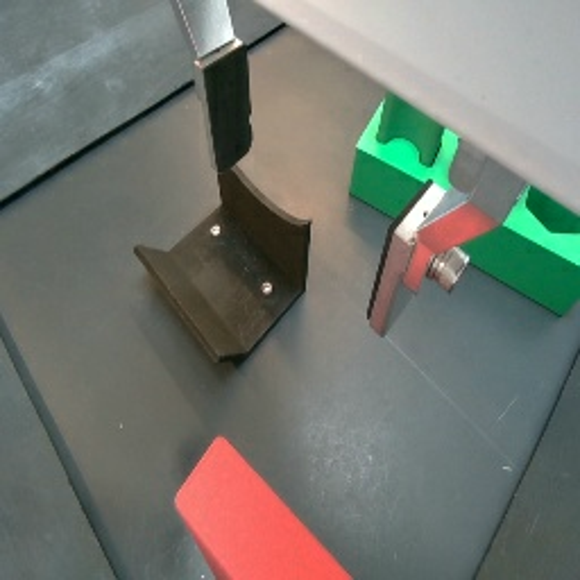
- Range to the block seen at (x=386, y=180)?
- about 365mm
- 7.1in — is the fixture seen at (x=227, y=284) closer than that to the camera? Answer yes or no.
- no
